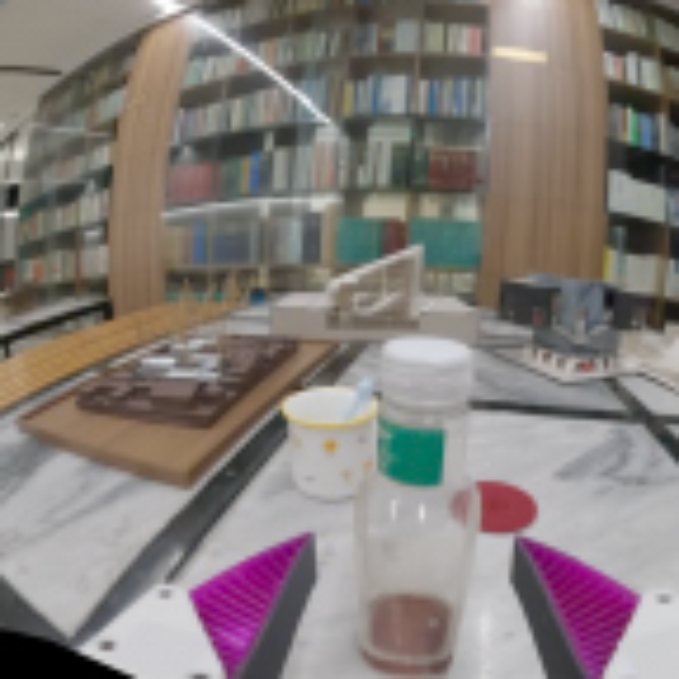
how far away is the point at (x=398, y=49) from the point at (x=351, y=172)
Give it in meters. 0.93
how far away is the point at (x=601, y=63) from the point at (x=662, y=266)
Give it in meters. 1.44
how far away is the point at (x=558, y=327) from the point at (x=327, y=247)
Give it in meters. 1.96
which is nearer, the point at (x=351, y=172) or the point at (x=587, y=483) point at (x=587, y=483)
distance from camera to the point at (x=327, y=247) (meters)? 2.62
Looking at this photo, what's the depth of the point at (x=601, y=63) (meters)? 1.79
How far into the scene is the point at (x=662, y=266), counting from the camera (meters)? 1.98
